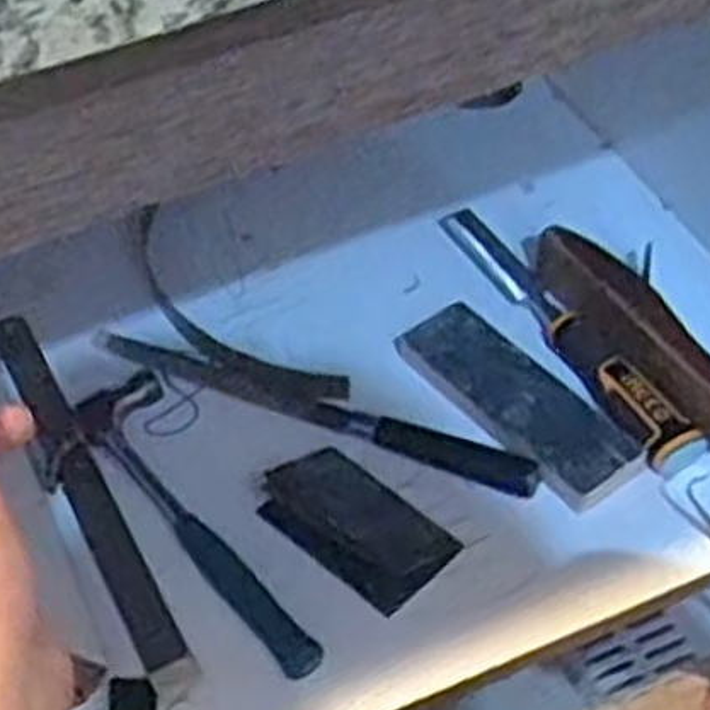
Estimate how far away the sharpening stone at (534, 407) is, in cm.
84.6
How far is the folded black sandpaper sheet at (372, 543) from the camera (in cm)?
80.5
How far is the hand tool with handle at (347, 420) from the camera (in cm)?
86.4
